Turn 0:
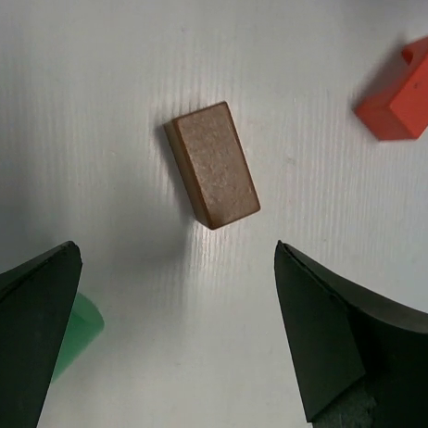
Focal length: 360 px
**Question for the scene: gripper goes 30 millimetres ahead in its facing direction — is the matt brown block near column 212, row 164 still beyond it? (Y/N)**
Y

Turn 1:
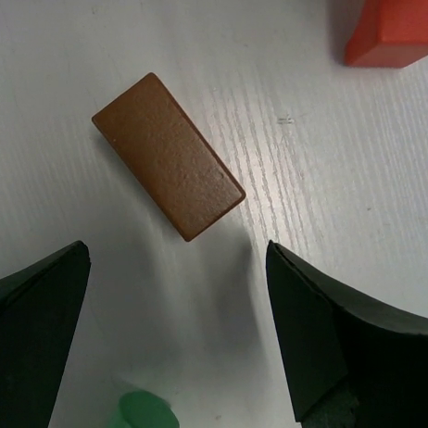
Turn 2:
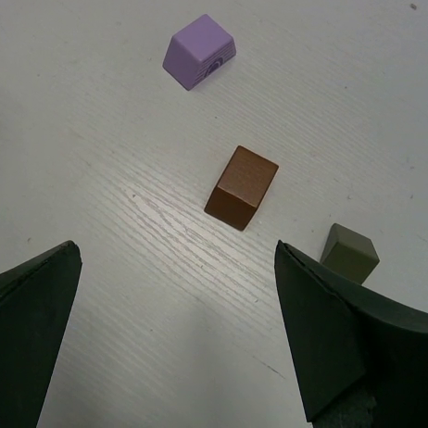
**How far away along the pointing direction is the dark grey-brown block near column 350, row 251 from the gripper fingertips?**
I'd say 41 millimetres.

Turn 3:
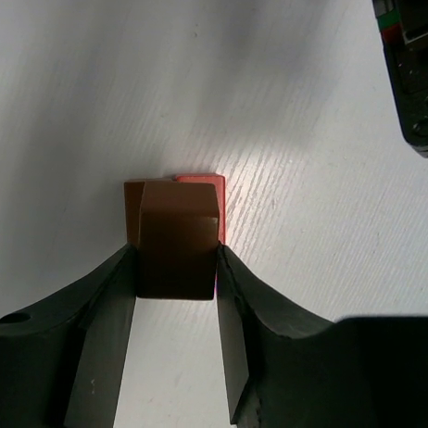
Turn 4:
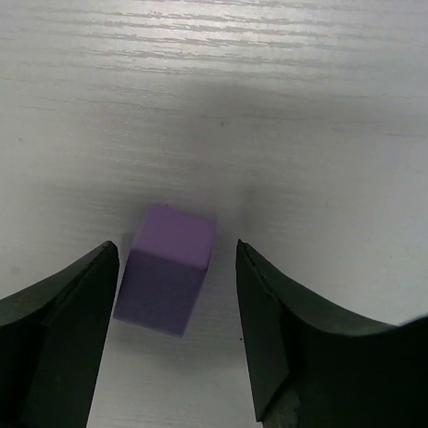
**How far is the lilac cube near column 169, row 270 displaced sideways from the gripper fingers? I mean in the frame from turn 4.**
Maybe 2 millimetres left.

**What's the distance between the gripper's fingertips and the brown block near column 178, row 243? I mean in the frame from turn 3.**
Around 12 millimetres, I'd say.

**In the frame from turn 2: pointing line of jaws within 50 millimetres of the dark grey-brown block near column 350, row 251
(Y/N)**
N

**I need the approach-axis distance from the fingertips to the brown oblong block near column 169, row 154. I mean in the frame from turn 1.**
Something like 21 millimetres.

